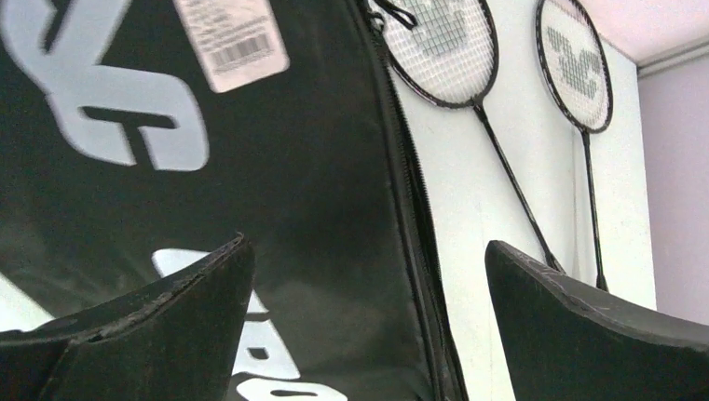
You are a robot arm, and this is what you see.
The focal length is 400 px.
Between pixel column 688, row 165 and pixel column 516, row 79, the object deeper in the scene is pixel column 688, row 165.
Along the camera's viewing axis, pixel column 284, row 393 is 22.7cm out.
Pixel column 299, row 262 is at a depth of 18.7cm.
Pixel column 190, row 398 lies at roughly 10.0cm from the camera.
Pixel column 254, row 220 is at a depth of 18.6cm.
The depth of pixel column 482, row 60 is 49.0cm.
